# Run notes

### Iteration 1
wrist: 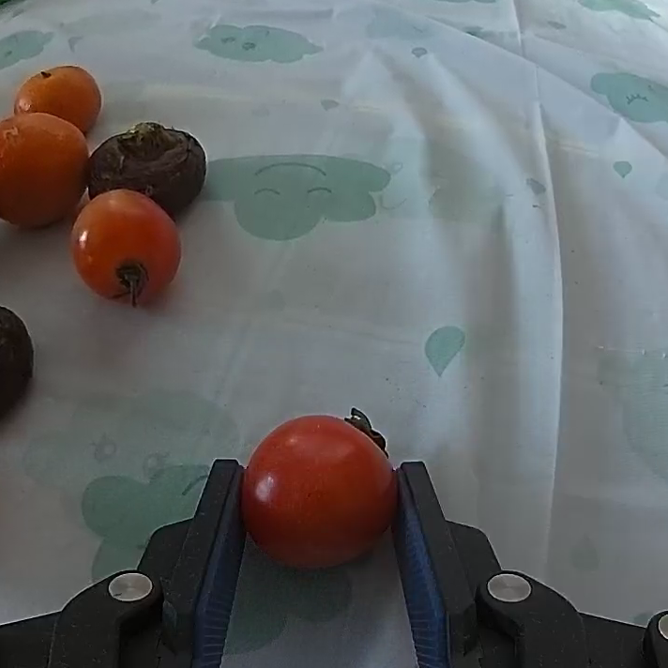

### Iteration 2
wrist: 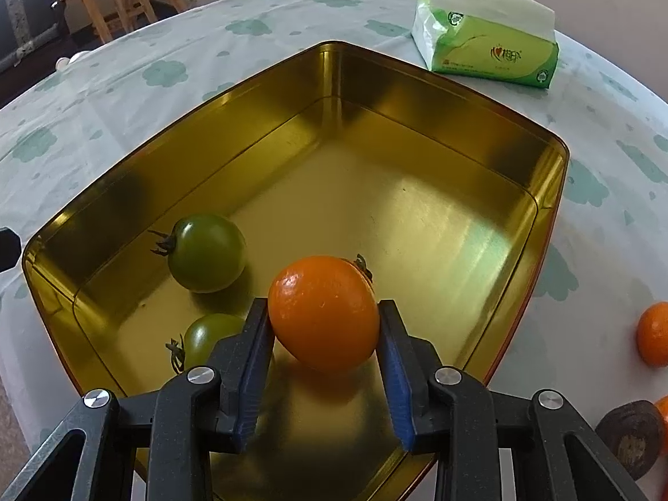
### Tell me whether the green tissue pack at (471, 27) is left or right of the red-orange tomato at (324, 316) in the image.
right

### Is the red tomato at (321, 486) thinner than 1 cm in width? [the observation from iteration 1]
no

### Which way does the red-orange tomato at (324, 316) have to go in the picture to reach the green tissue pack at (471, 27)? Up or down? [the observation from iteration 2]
up

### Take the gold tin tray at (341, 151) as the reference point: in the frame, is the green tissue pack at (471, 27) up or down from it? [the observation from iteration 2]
up

